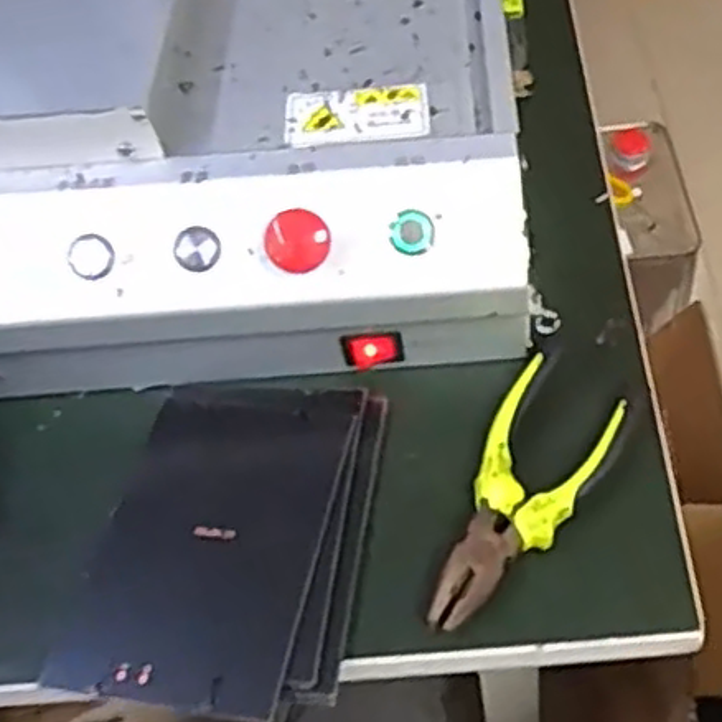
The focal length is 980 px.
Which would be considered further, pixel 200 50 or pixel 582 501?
pixel 200 50

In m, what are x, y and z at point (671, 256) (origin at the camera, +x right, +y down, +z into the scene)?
(0.369, -0.124, 1.119)

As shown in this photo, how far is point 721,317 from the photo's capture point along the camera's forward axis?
4.838 feet

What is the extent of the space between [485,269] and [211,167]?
13.8 cm

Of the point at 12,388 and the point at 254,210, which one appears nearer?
the point at 254,210

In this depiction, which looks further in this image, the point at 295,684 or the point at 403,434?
the point at 403,434

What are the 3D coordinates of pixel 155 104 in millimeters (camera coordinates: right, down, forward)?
(-103, -130, 501)

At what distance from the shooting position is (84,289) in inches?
18.53

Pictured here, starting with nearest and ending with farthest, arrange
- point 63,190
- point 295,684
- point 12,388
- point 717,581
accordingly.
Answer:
point 295,684 → point 63,190 → point 12,388 → point 717,581

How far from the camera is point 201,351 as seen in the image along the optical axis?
0.51m

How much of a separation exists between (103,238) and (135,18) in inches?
6.08

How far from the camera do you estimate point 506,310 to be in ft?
1.54

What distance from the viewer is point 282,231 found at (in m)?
0.44

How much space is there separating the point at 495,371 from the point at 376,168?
13.3 centimetres

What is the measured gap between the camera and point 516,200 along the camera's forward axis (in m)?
0.45

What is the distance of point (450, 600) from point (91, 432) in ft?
0.73

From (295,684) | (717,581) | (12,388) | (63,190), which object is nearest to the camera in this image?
(295,684)

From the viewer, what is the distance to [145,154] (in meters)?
0.47

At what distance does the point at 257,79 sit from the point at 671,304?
0.80 m

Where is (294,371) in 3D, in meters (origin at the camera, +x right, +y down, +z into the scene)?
(-0.034, 0.005, 0.532)

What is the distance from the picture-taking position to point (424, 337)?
0.50 meters

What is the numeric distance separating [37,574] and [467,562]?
8.07 inches

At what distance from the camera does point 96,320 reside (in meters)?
0.47
